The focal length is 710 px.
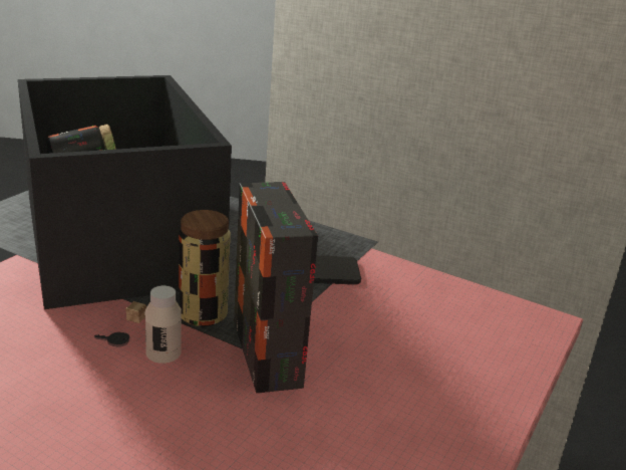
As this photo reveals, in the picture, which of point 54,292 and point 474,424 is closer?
point 474,424

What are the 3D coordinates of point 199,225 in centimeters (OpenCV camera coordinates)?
(-14.5, -1.2, 89.3)

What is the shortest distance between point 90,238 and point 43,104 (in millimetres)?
376

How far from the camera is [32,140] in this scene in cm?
91.4

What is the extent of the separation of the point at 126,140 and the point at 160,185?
1.222 ft

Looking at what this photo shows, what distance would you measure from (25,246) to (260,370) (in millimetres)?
504

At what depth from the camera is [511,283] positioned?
1470 mm

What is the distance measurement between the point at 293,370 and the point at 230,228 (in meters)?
0.44

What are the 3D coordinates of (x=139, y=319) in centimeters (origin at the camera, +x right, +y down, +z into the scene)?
(-23.3, 11.4, 94.4)

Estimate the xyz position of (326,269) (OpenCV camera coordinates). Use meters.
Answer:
(0.021, 0.054, 1.104)

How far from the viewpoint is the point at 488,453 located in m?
0.79

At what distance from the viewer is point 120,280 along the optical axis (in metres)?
0.98

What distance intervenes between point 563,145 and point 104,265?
0.85m

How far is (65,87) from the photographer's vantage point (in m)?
1.19

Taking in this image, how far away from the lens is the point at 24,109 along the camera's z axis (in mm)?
1022

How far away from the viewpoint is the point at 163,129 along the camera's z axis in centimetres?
128.9

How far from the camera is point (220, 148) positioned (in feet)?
3.12

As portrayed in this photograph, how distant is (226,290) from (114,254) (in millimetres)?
163

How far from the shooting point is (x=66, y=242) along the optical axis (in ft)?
3.03
